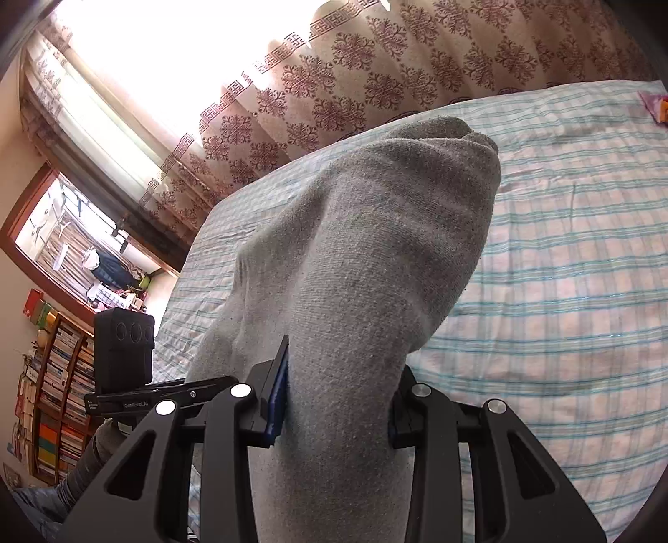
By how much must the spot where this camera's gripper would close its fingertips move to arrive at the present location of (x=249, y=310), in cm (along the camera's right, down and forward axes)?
(-6.3, -1.1, 5.6)

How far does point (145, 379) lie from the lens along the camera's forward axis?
0.190 m

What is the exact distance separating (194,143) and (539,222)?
43.55 inches

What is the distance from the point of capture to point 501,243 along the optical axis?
22.9 centimetres

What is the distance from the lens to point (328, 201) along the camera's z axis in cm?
12.7

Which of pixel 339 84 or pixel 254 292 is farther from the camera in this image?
pixel 339 84

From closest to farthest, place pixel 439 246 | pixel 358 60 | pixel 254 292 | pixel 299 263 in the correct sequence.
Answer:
pixel 439 246
pixel 299 263
pixel 254 292
pixel 358 60

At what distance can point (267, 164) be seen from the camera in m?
0.887

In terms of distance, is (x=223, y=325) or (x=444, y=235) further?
(x=223, y=325)

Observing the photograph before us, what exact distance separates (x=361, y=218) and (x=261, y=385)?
0.240 feet

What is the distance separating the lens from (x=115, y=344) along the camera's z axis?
0.155m

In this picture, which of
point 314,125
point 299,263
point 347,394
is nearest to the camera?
point 347,394

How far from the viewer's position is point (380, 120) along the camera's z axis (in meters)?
0.670

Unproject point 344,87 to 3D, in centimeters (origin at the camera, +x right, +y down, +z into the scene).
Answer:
(3.6, -53.6, 58.7)

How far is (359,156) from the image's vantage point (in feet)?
0.377

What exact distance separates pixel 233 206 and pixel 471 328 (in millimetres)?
725

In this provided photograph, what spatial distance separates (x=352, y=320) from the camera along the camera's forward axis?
8.3cm

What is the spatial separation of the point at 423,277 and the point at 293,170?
0.604 meters

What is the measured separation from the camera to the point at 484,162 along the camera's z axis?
0.315 ft

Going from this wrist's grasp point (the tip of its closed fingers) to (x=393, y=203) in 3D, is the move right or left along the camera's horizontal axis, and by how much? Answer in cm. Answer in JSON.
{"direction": "right", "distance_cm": 2.5}

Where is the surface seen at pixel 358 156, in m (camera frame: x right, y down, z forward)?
(0.013, -0.058, 0.115)

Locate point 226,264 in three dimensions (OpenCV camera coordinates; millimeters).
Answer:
(-255, -28, 586)

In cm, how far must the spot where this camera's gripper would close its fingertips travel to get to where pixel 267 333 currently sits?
5.5

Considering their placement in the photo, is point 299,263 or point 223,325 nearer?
point 299,263

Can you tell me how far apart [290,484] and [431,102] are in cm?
76.2

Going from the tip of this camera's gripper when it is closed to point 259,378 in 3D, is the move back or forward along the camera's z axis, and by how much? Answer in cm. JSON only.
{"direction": "back", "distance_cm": 4.2}

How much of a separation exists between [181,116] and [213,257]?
0.618 meters
